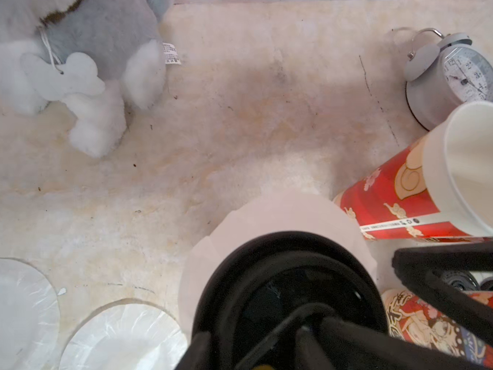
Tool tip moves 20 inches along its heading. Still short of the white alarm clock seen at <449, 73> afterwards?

no

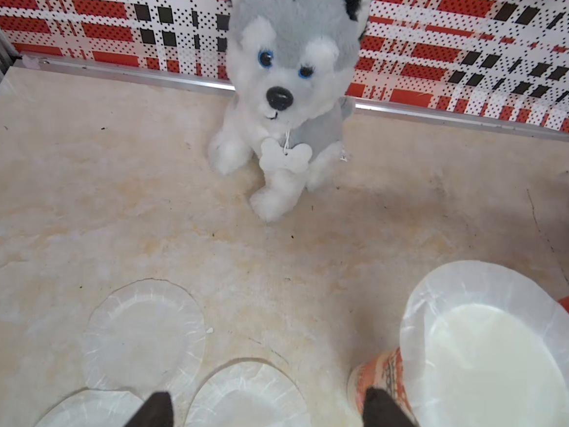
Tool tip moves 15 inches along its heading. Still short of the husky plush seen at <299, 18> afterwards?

no

